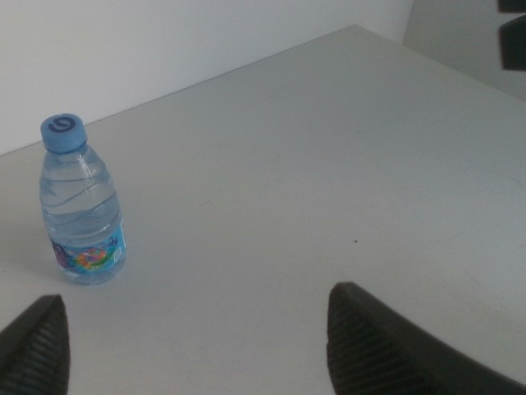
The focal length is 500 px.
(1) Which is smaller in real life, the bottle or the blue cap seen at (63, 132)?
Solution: blue cap
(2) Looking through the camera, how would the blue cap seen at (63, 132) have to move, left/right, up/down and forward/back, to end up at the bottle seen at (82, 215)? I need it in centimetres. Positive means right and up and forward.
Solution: [+0.6, -6.3, +3.7]
